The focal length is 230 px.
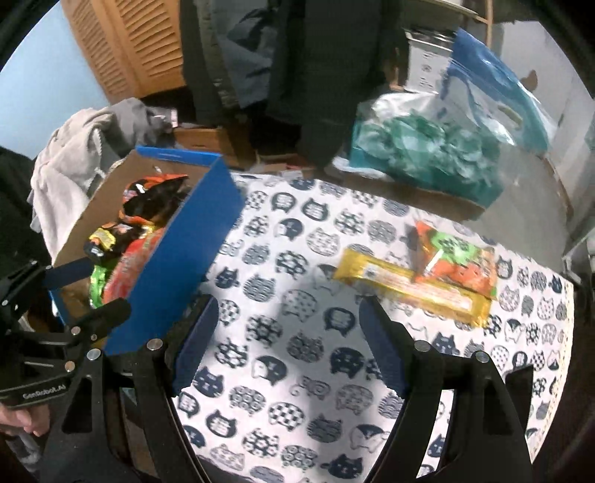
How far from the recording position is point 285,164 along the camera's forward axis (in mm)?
790

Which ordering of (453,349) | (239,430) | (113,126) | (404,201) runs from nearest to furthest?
1. (239,430)
2. (453,349)
3. (404,201)
4. (113,126)

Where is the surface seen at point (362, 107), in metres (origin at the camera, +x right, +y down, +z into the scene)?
(0.169, -0.301, 0.436)

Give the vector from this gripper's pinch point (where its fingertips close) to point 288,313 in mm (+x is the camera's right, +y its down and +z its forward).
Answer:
(-1, 51, 135)

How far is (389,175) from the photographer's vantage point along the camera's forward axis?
0.400 meters

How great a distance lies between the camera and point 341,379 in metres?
0.225

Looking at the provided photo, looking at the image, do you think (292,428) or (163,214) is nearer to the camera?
(292,428)

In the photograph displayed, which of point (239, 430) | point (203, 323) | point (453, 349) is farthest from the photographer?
point (453, 349)

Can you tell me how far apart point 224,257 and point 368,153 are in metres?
0.302

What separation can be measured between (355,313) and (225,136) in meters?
0.762

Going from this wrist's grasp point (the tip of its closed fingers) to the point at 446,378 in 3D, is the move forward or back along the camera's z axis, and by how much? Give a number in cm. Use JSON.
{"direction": "back", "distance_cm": 7.3}

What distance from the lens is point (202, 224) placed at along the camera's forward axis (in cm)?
27.7

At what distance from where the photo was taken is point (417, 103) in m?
0.395

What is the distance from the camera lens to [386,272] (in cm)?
24.7

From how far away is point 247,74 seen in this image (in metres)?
0.451

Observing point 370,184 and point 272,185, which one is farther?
point 370,184

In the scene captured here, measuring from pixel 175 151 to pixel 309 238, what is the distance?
0.234 m

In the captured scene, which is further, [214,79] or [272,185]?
[214,79]

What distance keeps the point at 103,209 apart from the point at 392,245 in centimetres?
47.8

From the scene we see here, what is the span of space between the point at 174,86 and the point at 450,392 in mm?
1059

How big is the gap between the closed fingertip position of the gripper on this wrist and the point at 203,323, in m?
0.053

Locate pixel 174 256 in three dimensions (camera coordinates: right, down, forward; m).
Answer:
(-0.131, 0.018, 0.243)

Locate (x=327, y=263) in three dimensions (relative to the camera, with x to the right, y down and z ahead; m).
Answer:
(0.050, 0.030, 0.290)

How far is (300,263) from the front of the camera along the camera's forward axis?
0.289m

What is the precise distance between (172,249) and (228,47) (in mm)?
480

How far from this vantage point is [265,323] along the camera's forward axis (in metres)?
0.257

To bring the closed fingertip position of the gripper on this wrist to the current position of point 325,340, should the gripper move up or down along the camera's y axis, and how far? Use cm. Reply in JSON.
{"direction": "down", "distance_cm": 8.1}
